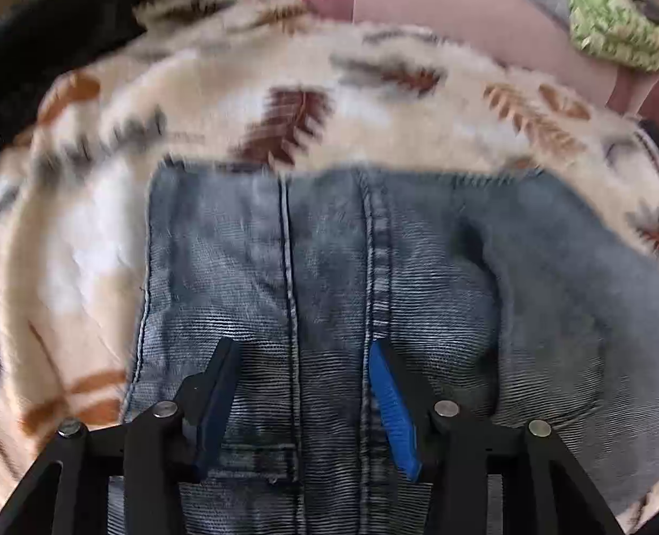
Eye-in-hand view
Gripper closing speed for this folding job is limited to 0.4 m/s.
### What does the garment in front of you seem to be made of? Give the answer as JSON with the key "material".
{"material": "denim"}

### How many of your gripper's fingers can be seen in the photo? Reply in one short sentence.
Two of my gripper's fingers can be seen.

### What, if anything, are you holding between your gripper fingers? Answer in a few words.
Nothing; the fingers are open.

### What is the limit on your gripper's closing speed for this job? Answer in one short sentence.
The gripper's closing speed is limited to 0.4 m/s.

### Report the depth value at pixel x=367, y=421.
10.7 cm.

